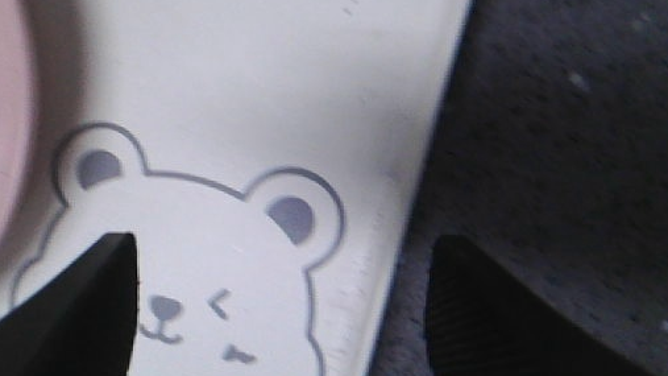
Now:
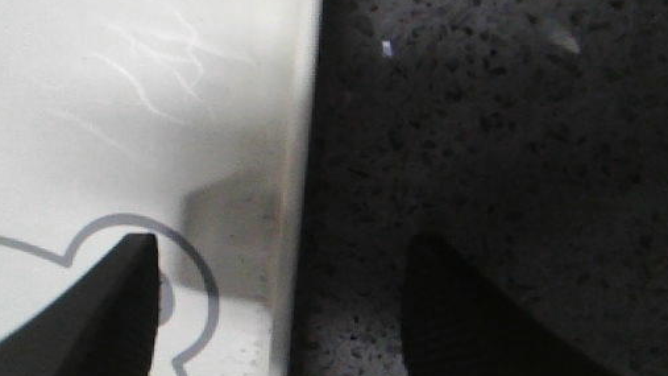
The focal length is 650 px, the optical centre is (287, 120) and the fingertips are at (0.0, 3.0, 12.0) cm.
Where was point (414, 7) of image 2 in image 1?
[499, 59]
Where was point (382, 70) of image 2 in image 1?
[475, 93]
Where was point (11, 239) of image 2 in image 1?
[207, 180]
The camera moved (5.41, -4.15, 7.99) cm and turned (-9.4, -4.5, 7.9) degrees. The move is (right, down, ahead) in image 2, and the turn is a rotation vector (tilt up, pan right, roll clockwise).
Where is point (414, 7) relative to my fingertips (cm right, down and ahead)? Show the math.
Match in image 1: (499, 59)
Lens distortion: small
Corrected for the turn = (499, 59) rotated by (9.4, 4.5, -7.9) degrees = (547, -89)
Shift in x = 547 − 414 = 133 px
Pixels from centre = 547 − 287 = 260 px
Depth = (focal length × move right − pixels from centre × move ahead) ÷ shift = (650 × 5.41 − 260 × 7.99) ÷ 133 = (3516.5 − 2077.4) ÷ 133 = 1439.1 ÷ 133 = 10.8 cm
Right of the camera = (x − centre x) × depth ÷ focal length = (414 − 287) × 10.8 ÷ 650 = 2.1 cm
Down from the camera = (y − centre y) × depth ÷ focal length = (7 − 120) × 10.8 ÷ 650 = -1.9 cm
Offset = (right, down, depth) − fingertips = (2.1, -1.9, 10.8) − (0.0, 3.0, 12.0) = (2.1, -4.9, -1.2) cm
Between the fingers? no
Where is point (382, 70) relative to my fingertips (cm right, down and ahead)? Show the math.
Match in image 1: (475, 93)
Lens distortion: small
Corrected for the turn = (475, 93) rotated by (9.4, 4.5, -7.9) degrees = (524, -48)
Shift in x = 524 − 382 = 142 px
Pixels from centre = 524 − 287 = 237 px
Depth = (focal length × move right − pixels from centre × move ahead) ÷ shift = (650 × 5.41 − 237 × 7.99) ÷ 142 = (3516.5 − 1893.63) ÷ 142 = 1622.87 ÷ 142 = 11.4 cm
Right of the camera = (x − centre x) × depth ÷ focal length = (382 − 287) × 11.4 ÷ 650 = 1.7 cm
Down from the camera = (y − centre y) × depth ÷ focal length = (70 − 120) × 11.4 ÷ 650 = -0.9 cm
Offset = (right, down, depth) − fingertips = (1.7, -0.9, 11.4) − (0.0, 3.0, 12.0) = (1.7, -3.9, -0.6) cm
Between the fingers? no
